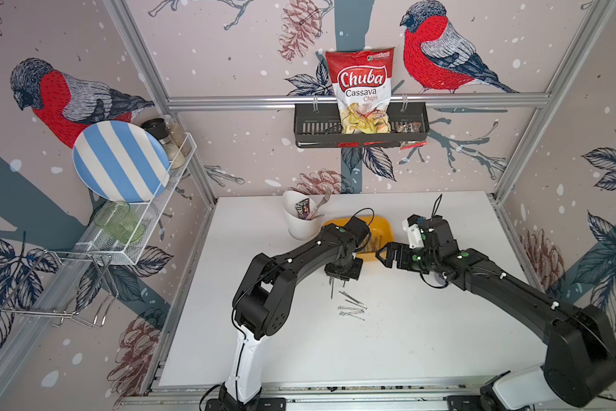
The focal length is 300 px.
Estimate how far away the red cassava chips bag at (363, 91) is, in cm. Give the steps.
Actual size ~ 15.8 cm
Opposite edges: (335, 93), (391, 89)
Size in the image = sqrt((391 - 335)**2 + (93 - 89)**2) = 56 px
Distance = focal length * actual size / size in the image = 300 * 15.8 / 56 = 84.6 cm
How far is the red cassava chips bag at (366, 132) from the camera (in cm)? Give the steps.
Actual size ~ 14.6 cm
Opposite edges: (341, 133), (390, 132)
Size in the image = sqrt((390 - 341)**2 + (133 - 132)**2) = 49 px
Distance = focal length * actual size / size in the image = 300 * 14.6 / 49 = 89.4 cm
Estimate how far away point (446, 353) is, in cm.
84.8
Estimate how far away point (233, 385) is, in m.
0.623
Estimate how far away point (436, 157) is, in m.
1.174
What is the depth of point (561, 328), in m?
0.438
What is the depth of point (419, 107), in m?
0.944
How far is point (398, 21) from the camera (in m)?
0.818
